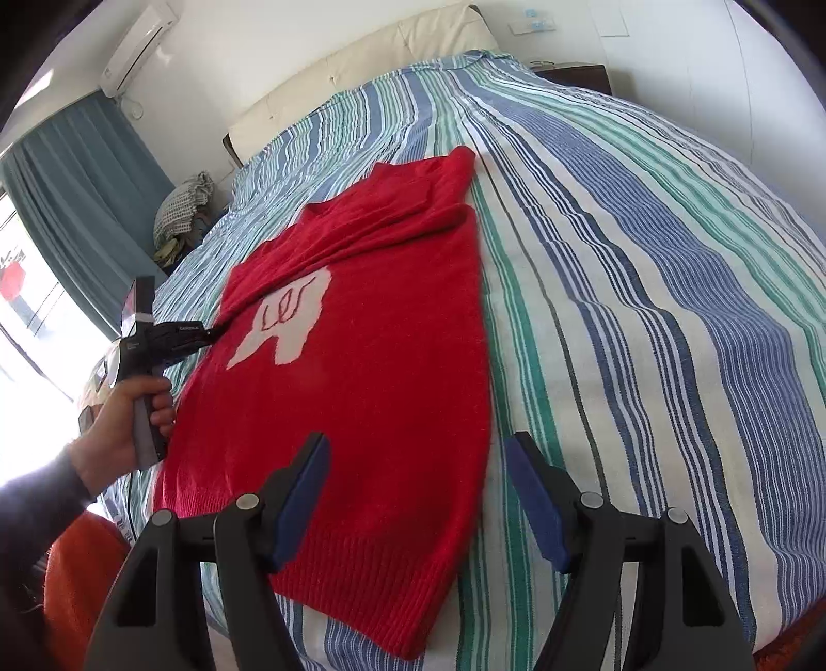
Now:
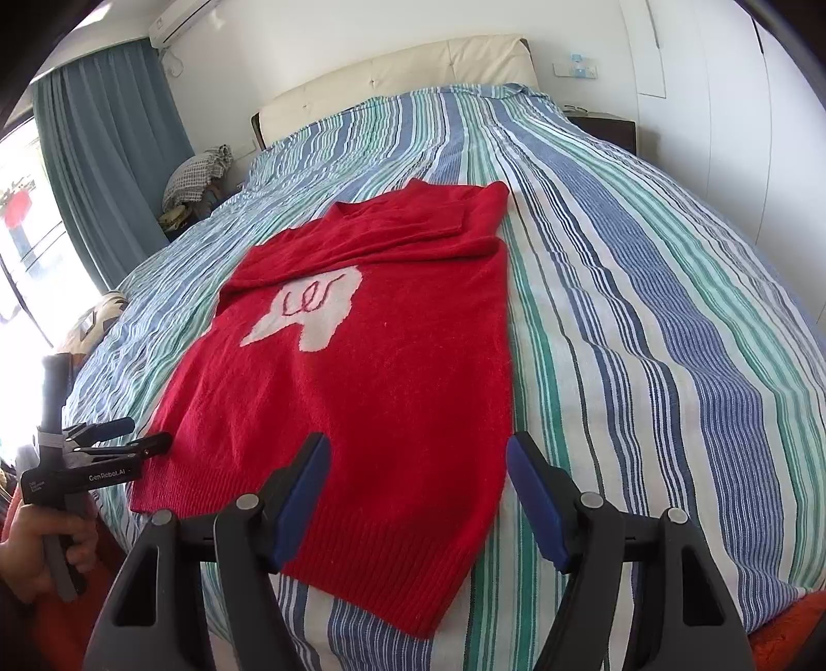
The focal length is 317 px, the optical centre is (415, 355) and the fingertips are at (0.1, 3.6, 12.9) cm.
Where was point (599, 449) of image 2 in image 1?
[597, 429]
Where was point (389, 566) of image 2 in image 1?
[371, 582]
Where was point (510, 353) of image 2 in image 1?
[485, 329]
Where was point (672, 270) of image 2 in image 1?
[662, 202]
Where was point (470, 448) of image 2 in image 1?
[445, 445]
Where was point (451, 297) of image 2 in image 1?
[420, 277]
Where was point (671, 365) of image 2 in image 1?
[676, 312]
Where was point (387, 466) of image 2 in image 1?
[362, 475]
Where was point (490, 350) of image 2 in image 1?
[460, 329]
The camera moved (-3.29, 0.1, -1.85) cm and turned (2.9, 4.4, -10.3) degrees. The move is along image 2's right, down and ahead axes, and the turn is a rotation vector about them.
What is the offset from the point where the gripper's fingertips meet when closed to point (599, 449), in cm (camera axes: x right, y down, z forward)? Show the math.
Same point in image 1: (597, 429)
Lens distortion: too large to triangulate
Depth by eye ≈ 13.5 cm
Right of the camera ≈ 9.3 cm
Down from the camera ≈ 4.7 cm
Offset = (right, down, depth) - fingertips = (9.3, 4.7, 13.5) - (0.1, 3.6, 12.9) = (9.2, 1.1, 0.6) cm
Between the fingers? no
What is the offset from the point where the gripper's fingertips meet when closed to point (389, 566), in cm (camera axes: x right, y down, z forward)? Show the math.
Same point in image 1: (371, 582)
Lens distortion: too large to triangulate
Depth by eye ≈ 12.2 cm
Right of the camera ≈ -1.2 cm
Down from the camera ≈ 9.7 cm
Offset = (right, down, depth) - fingertips = (-1.2, 9.7, 12.2) - (0.1, 3.6, 12.9) = (-1.3, 6.1, -0.7) cm
Between the fingers? no
